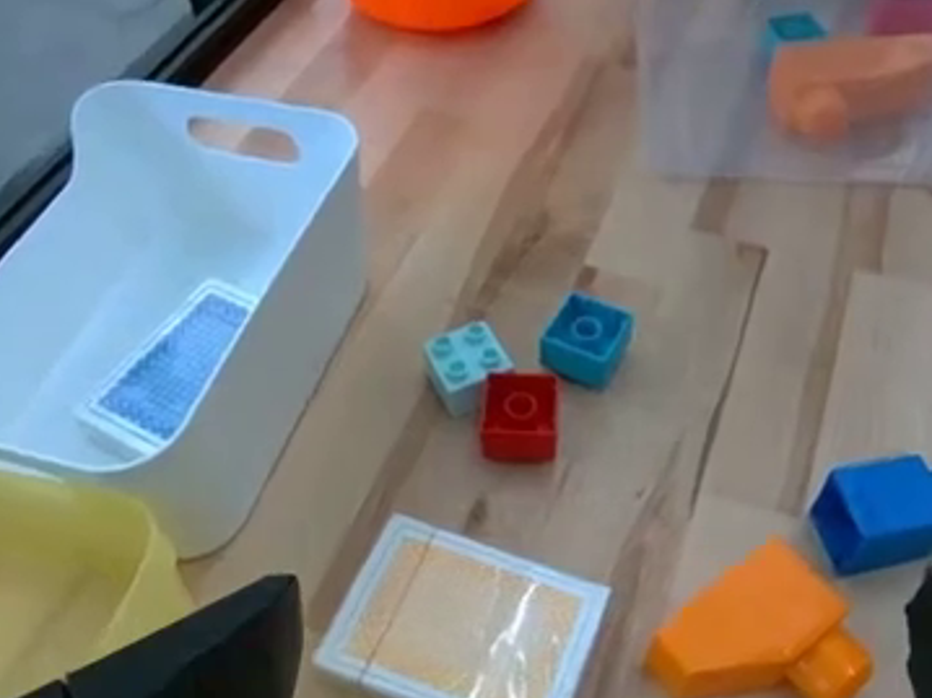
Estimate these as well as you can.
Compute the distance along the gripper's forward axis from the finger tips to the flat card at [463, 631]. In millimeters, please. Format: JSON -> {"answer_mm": 168}
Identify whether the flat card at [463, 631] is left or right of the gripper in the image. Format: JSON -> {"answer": "left"}
